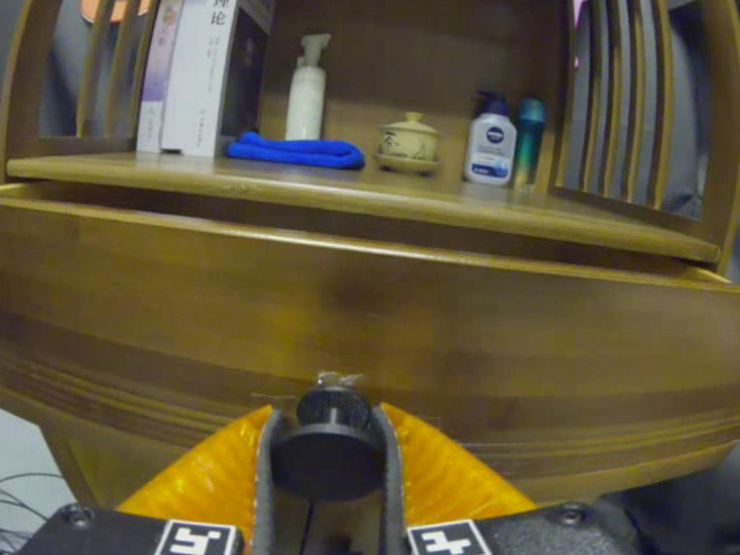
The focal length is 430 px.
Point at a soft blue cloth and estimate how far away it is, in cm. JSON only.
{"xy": [289, 152], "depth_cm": 42.5}
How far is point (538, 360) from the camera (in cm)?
14.3
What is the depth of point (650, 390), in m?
0.147
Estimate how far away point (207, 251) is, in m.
0.140
